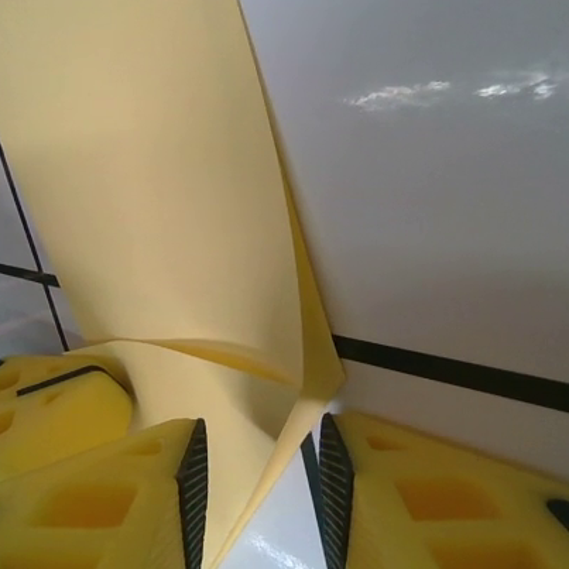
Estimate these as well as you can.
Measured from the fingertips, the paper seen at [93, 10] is 3.3 in away.
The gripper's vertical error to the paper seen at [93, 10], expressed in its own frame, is 2.5 in up.
